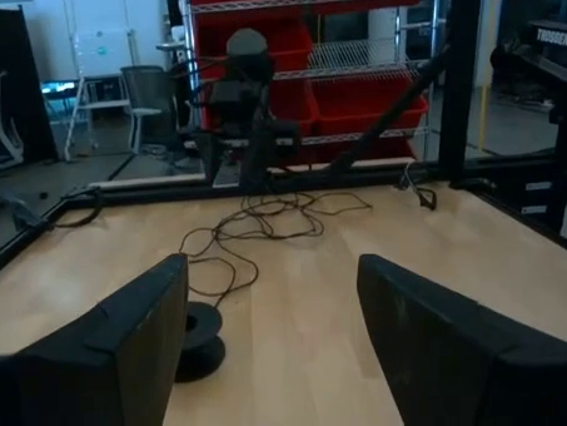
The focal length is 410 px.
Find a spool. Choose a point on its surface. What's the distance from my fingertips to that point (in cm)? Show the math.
Where the fingertips would meet: pixel (279, 274), depth ≈ 11.0 cm
Spool: pixel (198, 363), depth ≈ 34.1 cm
Ahead = object depth - fingertip depth = 34.1 - 11.0 = 23.1 cm
Right of the fingertips ≈ -4.7 cm
Down from the fingertips ≈ 11.6 cm
Distance = sqrt(ahead^2 + right^2 + down^2) = sqrt(23.1^2 + (-4.7)^2 + 11.6^2) = 26.3 cm
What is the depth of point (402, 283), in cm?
8.7
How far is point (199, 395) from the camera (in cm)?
31.2
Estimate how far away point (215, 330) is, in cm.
34.1
